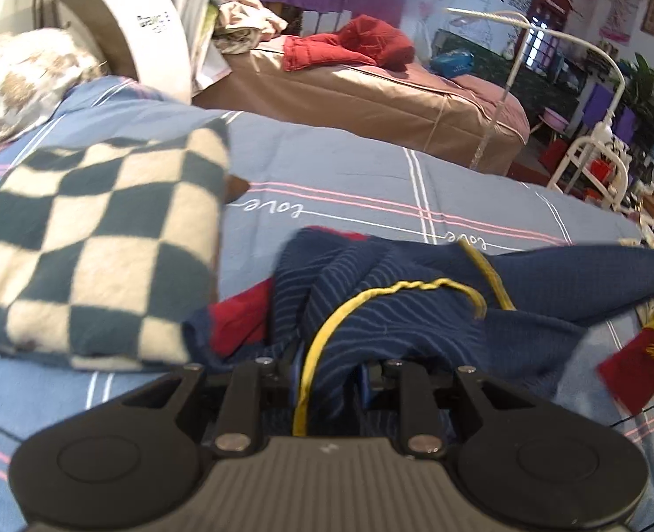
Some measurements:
Is the spot at pixel (551,217) more than 30 centimetres from where the picture was taken?
A) Yes
B) No
-> A)
So how far away from us is the spot at pixel (160,29) in this picture?
A) 128.3 centimetres
B) 26.7 centimetres
C) 58.5 centimetres
-> C)
which one is more distant the spot at pixel (307,31) or the spot at pixel (319,417)
A) the spot at pixel (307,31)
B) the spot at pixel (319,417)
-> A)
Checking: how far is the spot at pixel (413,123) from my camera right now?
A) 61.2 centimetres
B) 100.6 centimetres
C) 22.6 centimetres
D) 37.2 centimetres
-> B)
Could you check which is nearer to the camera, the spot at pixel (113,437) or the spot at pixel (336,1)?
A) the spot at pixel (336,1)
B) the spot at pixel (113,437)
-> B)
